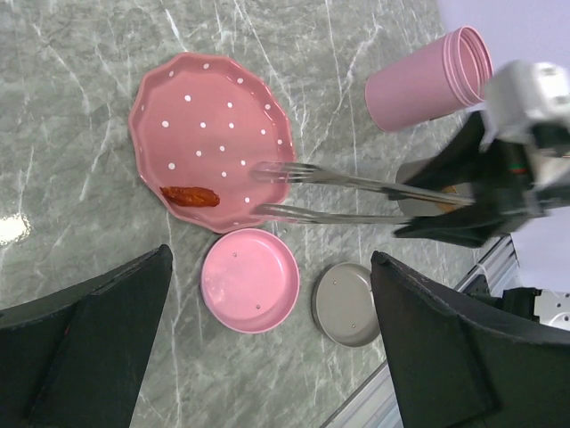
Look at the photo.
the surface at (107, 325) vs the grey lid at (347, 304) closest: surface at (107, 325)
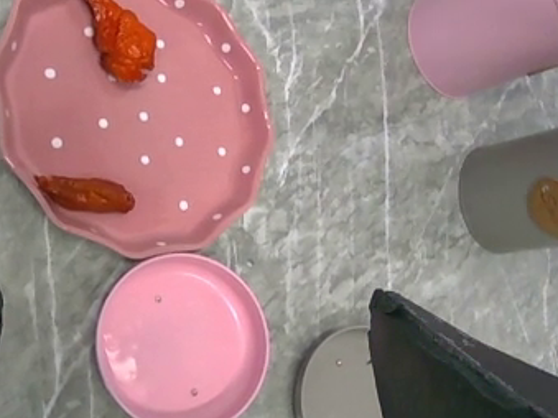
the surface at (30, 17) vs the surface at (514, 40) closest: surface at (30, 17)
